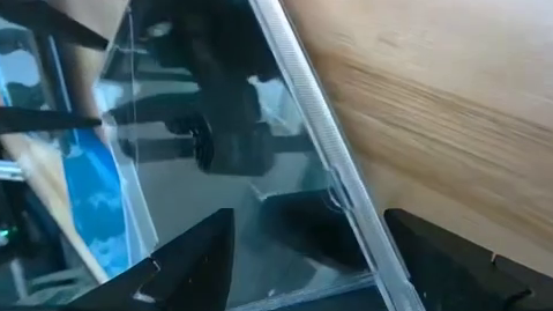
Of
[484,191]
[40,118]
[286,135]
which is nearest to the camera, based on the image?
[484,191]

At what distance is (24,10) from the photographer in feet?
0.61

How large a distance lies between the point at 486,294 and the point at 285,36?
0.265 feet

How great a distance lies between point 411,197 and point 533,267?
31mm

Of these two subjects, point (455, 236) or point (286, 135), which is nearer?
point (455, 236)

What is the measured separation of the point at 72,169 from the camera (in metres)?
0.28

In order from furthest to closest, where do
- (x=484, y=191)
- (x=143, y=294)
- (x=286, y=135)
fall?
(x=286, y=135) → (x=484, y=191) → (x=143, y=294)

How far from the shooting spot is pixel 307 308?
126 millimetres

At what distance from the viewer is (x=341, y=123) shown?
108 mm

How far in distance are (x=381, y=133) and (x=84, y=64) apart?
20.3cm

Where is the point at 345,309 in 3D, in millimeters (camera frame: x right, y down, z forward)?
(22, 48, 116)

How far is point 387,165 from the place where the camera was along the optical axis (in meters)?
0.10

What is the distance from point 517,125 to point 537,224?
0.02 meters

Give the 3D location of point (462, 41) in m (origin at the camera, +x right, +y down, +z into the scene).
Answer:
(0.039, -0.024, 0.078)

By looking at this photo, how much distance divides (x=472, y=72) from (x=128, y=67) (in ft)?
0.50

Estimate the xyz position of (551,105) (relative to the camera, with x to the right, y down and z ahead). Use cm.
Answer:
(5.3, -1.0, 7.1)

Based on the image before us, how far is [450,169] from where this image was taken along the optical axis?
0.290 feet

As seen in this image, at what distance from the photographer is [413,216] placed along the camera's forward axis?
0.309ft

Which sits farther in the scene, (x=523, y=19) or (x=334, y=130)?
(x=334, y=130)

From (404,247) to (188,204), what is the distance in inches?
4.04

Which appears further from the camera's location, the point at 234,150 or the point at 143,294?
the point at 234,150

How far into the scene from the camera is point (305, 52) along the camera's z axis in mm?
107

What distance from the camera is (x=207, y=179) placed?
15.4 cm
